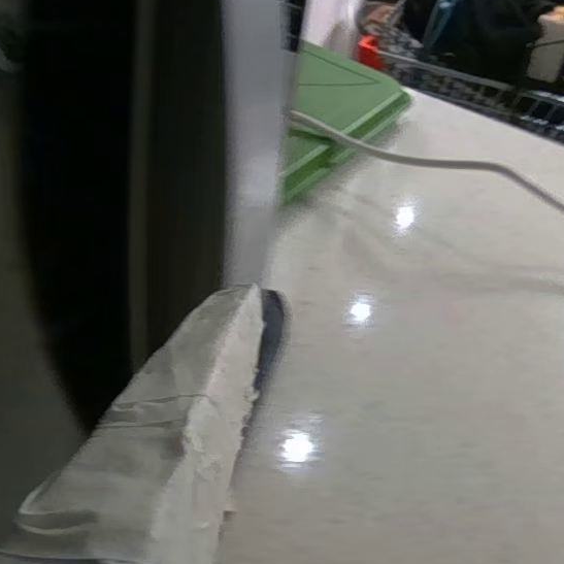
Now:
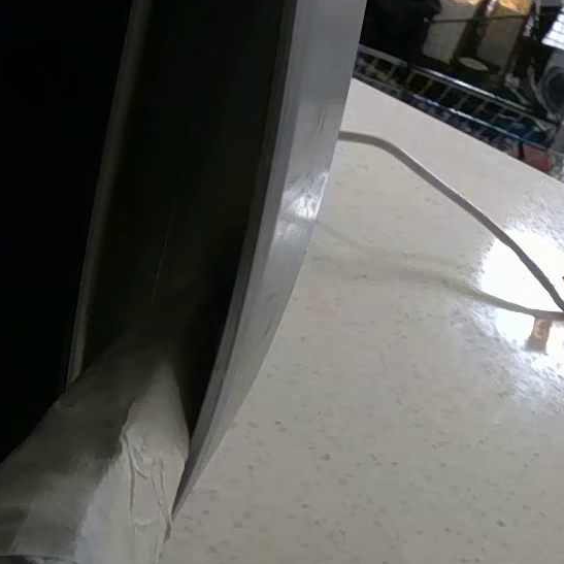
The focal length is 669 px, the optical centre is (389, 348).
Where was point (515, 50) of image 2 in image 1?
out of view
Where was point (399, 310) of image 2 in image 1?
[523, 317]
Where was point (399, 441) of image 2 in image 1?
[531, 431]
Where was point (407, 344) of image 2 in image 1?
[533, 347]
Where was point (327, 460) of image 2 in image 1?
[469, 447]
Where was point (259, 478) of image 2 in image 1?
[413, 462]
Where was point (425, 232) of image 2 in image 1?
[542, 245]
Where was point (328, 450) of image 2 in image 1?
[469, 439]
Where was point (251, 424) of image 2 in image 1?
[402, 418]
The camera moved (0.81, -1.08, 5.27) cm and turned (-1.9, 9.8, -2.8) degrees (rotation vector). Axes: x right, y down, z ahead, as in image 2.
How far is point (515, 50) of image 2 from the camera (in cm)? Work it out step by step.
Same point in image 1: out of view, so can't triangulate
Depth by eye ≈ 106.5 cm
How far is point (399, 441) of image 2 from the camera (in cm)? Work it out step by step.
Same point in image 1: (531, 431)
Lens distortion: small
Corrected for the turn = (531, 431) rotated by (1.9, -9.8, 2.8) degrees = (411, 411)
Shift in y = 411 − 441 = -30 px
Pixels from centre = 411 − 348 = 63 px
Depth = (focal length × move down − pixels from centre × move ahead) ÷ shift = (669 × (-1.08) − 63 × 5.27) ÷ (-30) = (-722.52 − 332.01) ÷ (-30) = -1054.53 ÷ (-30) = 35.2 cm
